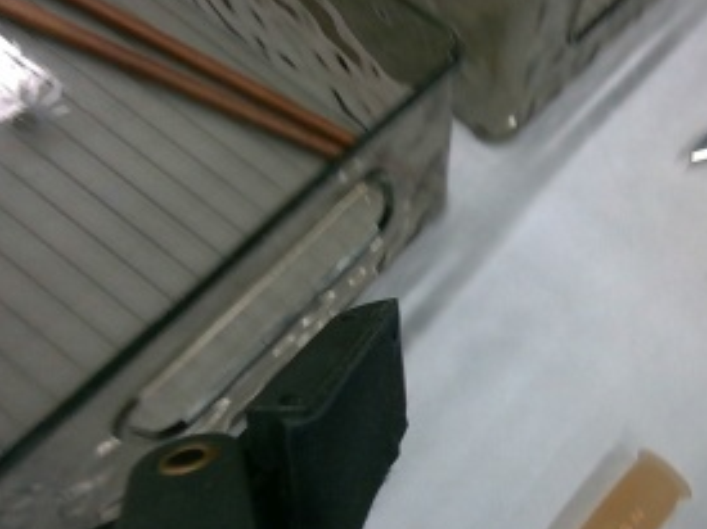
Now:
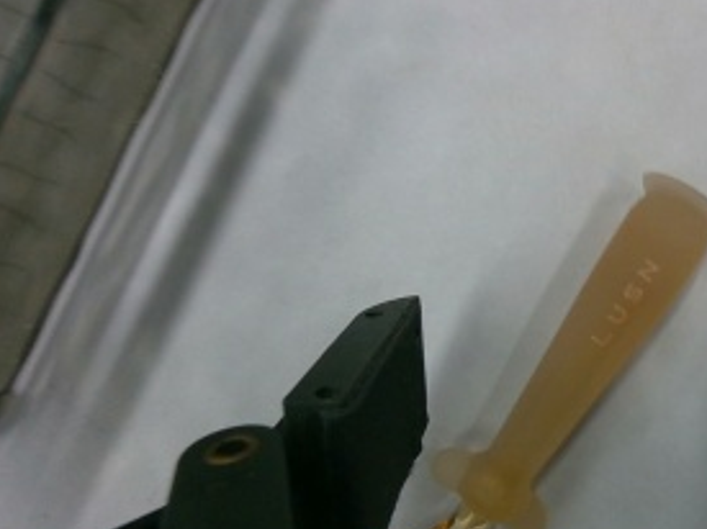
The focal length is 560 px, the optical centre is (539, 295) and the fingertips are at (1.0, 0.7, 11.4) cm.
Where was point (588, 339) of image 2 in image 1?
out of view
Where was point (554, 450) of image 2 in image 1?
out of view
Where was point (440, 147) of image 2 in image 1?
[509, 398]
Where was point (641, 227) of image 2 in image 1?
[634, 484]
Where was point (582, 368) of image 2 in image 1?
out of view
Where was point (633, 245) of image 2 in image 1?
[628, 495]
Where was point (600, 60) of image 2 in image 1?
[621, 365]
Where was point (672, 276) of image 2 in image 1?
[650, 523]
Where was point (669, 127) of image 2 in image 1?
[659, 419]
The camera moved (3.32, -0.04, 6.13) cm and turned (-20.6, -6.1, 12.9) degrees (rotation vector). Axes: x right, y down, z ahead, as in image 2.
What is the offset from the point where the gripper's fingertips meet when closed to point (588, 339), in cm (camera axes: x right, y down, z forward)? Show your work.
In image 1: out of view, so can't triangulate
Estimated depth: about 11.8 cm
Right of the camera = (x - centre x) * depth / focal length = (588 - 539) * 11.8 / 560 = 1.0 cm
Down from the camera = (y - centre y) * depth / focal length = (339 - 295) * 11.8 / 560 = 0.9 cm
Offset = (right, down, depth) - fingertips = (1.0, 0.9, 11.8) - (1.0, 0.7, 11.4) = (0.0, 0.2, 0.4) cm
Between the fingers? yes
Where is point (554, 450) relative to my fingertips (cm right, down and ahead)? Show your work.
In image 1: out of view, so can't triangulate
Estimated depth: about 12.1 cm
Right of the camera = (x - centre x) * depth / focal length = (554 - 539) * 12.1 / 560 = 0.3 cm
Down from the camera = (y - centre y) * depth / focal length = (450 - 295) * 12.1 / 560 = 3.3 cm
Offset = (right, down, depth) - fingertips = (0.3, 3.3, 12.1) - (1.0, 0.7, 11.4) = (-0.7, 2.6, 0.7) cm
Between the fingers? no
